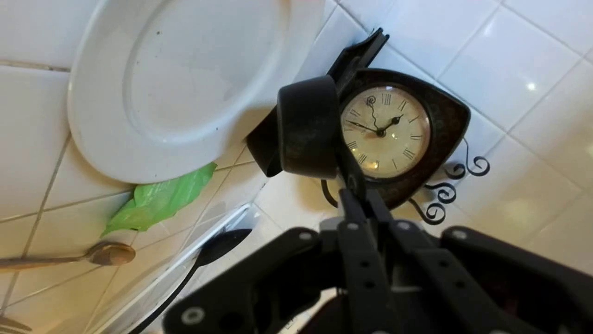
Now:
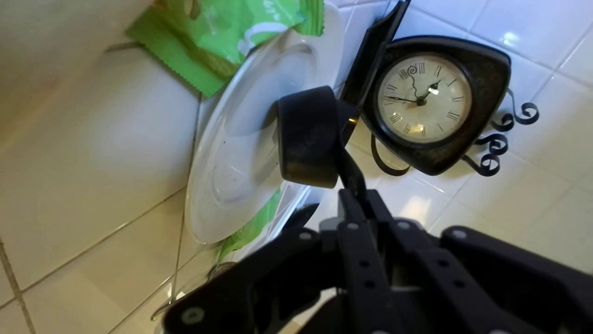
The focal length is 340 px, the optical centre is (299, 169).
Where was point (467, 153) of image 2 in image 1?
[414, 196]
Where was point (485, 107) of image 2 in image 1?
[440, 151]
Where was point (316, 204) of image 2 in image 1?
[247, 229]
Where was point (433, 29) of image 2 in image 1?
[404, 70]
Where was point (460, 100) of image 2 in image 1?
[418, 139]
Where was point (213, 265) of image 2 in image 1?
[101, 241]
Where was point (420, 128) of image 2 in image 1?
[374, 161]
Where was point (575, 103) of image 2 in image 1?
[521, 168]
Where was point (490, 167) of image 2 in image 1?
[435, 217]
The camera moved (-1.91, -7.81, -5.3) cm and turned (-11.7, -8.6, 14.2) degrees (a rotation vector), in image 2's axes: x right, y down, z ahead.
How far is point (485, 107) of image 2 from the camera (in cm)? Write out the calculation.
Same point in image 1: (440, 151)
Lens distortion: small
With the camera's turn undone = (440, 151) rotated by (11.7, 8.6, -14.2) degrees = (493, 30)
Shift in y = 30 − 107 = -77 px
Pixels from centre = 30 − 169 = -139 px
Depth = (focal length × move down − pixels from centre × move ahead) / shift = (340 × (-7.81) − (-139) × (-5.3)) / (-77) = (-2655.4 − 736.7) / (-77) = -3392.1 / (-77) = 44.1 cm
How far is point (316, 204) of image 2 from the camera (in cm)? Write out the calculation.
Same point in image 1: (247, 229)
Lens distortion: small
With the camera's turn undone = (247, 229) rotated by (11.7, 8.6, -14.2) degrees = (306, 164)
Shift in y = 164 − 204 = -40 px
Pixels from centre = 164 − 169 = -5 px
Depth = (focal length × move down − pixels from centre × move ahead) / shift = (340 × (-7.81) − (-5) × (-5.3)) / (-40) = (-2655.4 − 26.5) / (-40) = -2681.9 / (-40) = 67.0 cm
